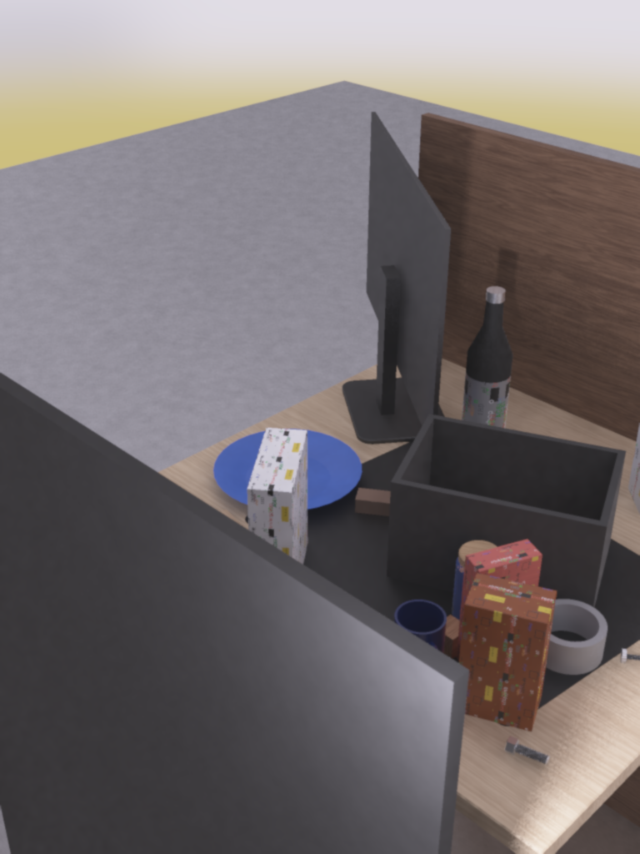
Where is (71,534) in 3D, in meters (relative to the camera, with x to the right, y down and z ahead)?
(-0.293, 0.126, 1.312)

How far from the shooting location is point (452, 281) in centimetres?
215.4

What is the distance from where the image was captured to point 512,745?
135.6cm

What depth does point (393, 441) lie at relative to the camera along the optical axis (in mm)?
1971

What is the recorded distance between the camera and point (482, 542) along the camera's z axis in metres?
1.54

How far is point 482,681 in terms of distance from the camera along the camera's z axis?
1.38 m

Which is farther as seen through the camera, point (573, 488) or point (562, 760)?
point (573, 488)

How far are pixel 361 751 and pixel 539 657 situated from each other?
1.232 feet

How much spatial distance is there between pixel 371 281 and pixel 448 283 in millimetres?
153

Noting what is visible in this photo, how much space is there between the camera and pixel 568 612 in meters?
1.54

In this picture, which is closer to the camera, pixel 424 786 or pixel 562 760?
pixel 424 786

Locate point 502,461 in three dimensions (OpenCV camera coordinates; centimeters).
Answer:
(28.1, 5.3, 171.2)

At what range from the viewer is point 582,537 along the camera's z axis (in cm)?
150.2

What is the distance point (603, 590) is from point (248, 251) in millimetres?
3604

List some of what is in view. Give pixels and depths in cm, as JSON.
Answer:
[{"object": "box", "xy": [506, 649], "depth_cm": 134.4}, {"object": "monitor", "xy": [403, 299], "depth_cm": 189.4}]

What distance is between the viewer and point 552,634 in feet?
5.09

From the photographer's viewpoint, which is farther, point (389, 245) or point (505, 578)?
point (389, 245)

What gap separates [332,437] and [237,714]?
82.3cm
